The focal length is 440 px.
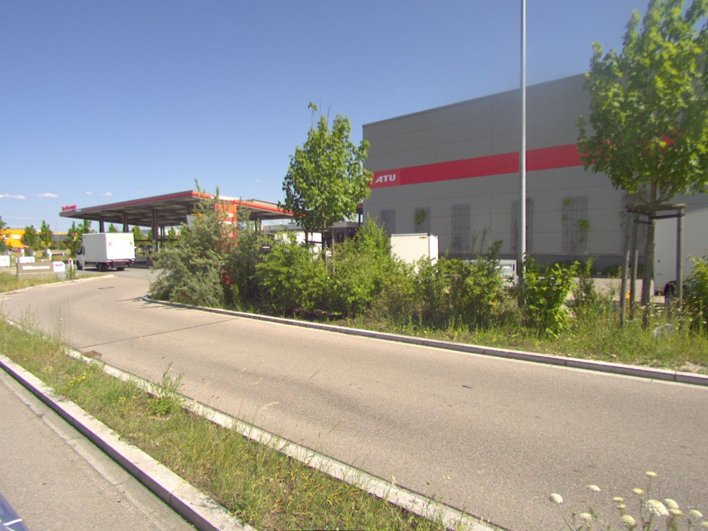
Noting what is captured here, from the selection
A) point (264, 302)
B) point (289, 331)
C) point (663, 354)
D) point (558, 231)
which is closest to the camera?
point (663, 354)

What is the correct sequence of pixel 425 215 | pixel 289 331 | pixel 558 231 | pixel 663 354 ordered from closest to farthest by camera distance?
pixel 663 354, pixel 289 331, pixel 558 231, pixel 425 215

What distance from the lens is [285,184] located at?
12387 mm

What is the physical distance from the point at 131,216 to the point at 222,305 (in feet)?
143

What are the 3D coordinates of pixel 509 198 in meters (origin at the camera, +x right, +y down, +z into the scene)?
(7.95, -3.32, 23.14)

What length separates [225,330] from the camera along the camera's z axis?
8.91 meters

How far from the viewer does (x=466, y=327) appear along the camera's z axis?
7.90 meters

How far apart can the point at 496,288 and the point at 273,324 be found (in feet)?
14.9

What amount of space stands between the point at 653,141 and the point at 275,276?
26.1 ft

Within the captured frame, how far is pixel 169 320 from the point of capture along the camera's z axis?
10.6 metres

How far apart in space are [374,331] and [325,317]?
251 centimetres

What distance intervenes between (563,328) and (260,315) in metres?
6.79

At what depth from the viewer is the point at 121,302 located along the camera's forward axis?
15.3 meters

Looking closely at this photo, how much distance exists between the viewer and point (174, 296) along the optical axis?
14.0m

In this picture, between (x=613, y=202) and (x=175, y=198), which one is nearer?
(x=613, y=202)

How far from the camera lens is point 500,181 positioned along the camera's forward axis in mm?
23399

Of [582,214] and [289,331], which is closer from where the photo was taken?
[289,331]

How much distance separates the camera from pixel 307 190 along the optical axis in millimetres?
10702

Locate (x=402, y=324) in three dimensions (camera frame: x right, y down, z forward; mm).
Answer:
(881, 1064, 8253)

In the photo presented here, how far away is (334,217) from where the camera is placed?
11684 mm

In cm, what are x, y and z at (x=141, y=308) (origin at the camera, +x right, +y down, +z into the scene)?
(-651, 127, 1314)

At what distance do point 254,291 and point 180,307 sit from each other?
2213 millimetres

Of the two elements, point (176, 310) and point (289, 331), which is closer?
point (289, 331)
